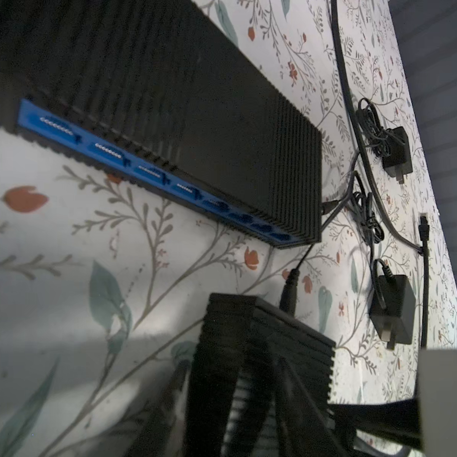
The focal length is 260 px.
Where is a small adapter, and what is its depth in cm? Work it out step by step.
Location: (393, 316)
Edge pixels: (388, 348), (395, 274)
Span in pixels = sqrt((395 - 388)**2 + (348 - 274)**2) = 74 px
Real span ~ 6.4 cm
Depth = focal length * real span / span in pixels = 260 * 6.4 / 74 = 22.5 cm
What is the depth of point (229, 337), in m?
0.096
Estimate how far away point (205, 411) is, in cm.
8.7
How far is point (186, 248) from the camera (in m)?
0.110
